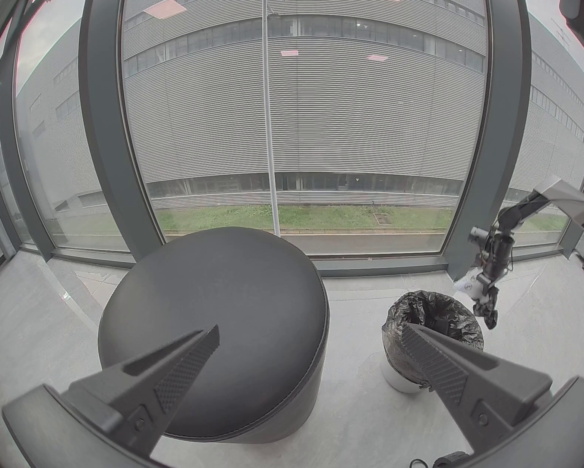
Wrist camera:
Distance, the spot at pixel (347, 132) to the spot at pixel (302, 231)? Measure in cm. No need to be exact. about 41cm
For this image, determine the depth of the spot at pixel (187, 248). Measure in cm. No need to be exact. about 27cm
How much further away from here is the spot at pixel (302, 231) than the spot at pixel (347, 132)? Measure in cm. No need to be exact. about 22cm
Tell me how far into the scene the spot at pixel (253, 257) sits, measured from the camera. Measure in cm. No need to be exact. about 25cm
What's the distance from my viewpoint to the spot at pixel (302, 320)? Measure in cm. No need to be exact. about 19cm
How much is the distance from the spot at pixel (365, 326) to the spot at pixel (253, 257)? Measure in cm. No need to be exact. about 55cm
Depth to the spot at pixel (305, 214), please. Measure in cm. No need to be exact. about 75cm
